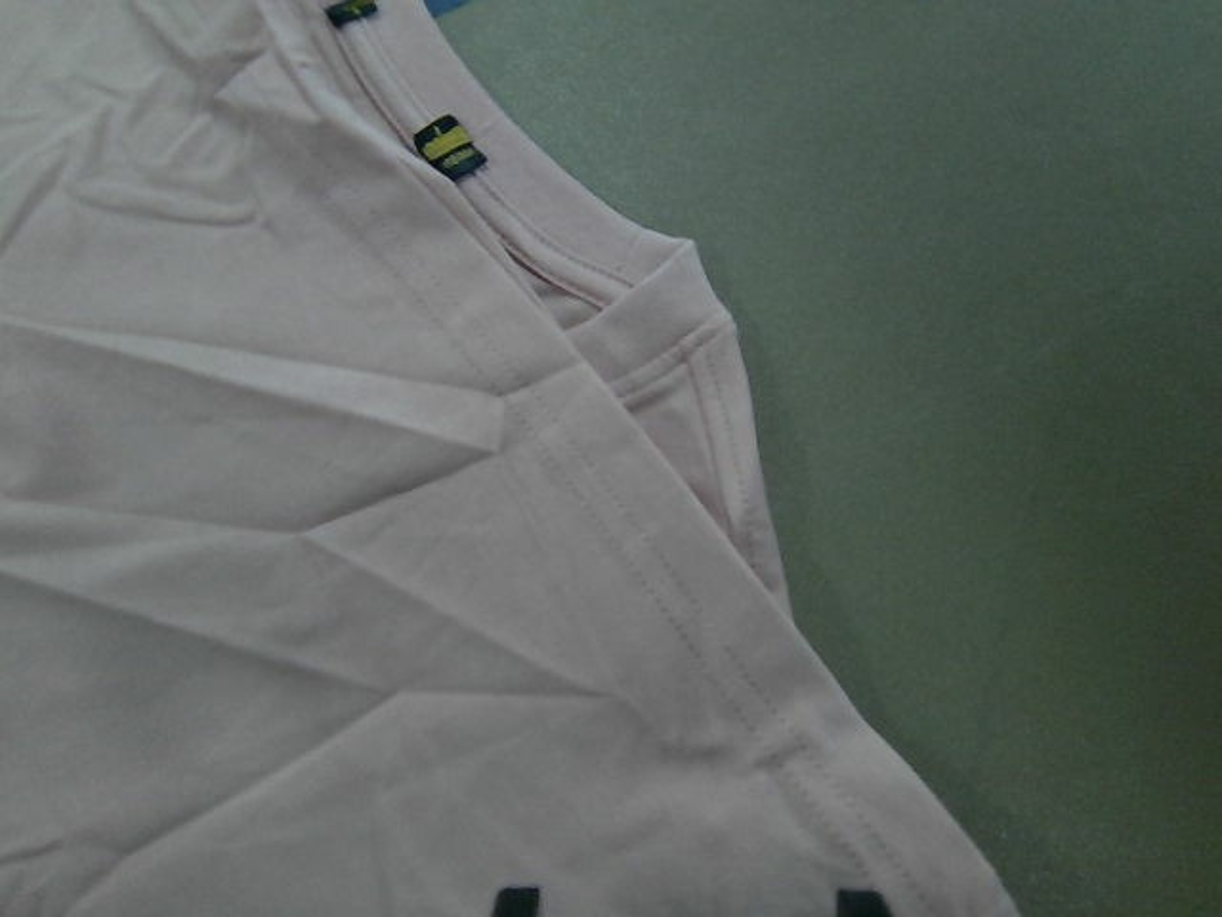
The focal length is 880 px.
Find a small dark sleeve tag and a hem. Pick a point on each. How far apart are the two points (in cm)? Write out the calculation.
Small dark sleeve tag: at (449, 151), depth: about 21.7 cm
Hem: at (726, 616), depth: about 18.2 cm
Offset in the image plane: about 12.5 cm
Depth offset = 21.7 - 18.2 = 3.5 cm
Distance = sqrt(offset in the image plane^2 + depth offset^2) = sqrt(12.5^2 + 3.5^2) = 13.0 cm
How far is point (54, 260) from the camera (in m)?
0.210
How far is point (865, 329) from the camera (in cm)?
20.3
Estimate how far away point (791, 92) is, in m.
0.222
